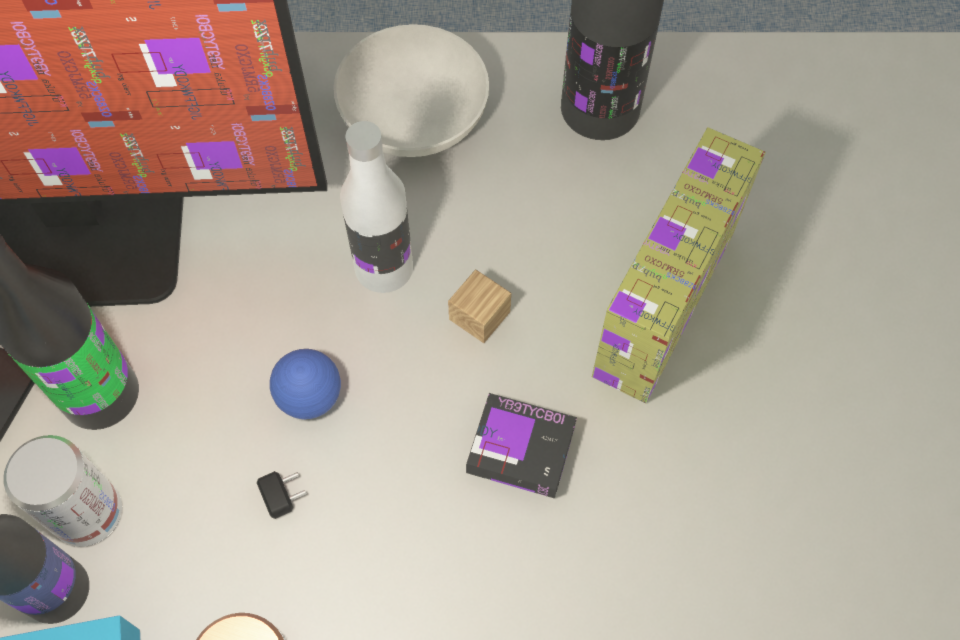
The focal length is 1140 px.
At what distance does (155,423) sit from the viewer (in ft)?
3.58

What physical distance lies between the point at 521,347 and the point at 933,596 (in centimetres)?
44.0

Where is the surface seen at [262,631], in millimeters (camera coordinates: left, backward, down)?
(186, -971, 266)

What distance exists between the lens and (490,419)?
1.06 meters

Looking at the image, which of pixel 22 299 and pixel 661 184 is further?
pixel 661 184

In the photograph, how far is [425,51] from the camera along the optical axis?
125.7 cm

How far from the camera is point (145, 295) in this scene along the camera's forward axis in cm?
114.0

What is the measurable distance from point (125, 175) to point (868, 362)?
74.2 centimetres

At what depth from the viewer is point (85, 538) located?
1.02 meters

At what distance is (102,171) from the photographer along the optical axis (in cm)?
107.1

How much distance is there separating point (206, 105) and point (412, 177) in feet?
0.92

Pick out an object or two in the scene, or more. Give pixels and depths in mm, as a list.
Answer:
- bottle (375, 213): 1021 mm
- can (62, 490): 935 mm

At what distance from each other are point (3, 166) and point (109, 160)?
0.10 m

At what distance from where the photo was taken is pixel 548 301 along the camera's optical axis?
114.9 centimetres

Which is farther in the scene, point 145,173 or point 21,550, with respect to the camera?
point 145,173

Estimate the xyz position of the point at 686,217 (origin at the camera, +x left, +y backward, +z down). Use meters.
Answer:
(-0.185, -1.017, -0.092)

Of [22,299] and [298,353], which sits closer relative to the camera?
[22,299]

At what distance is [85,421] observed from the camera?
42.05 inches
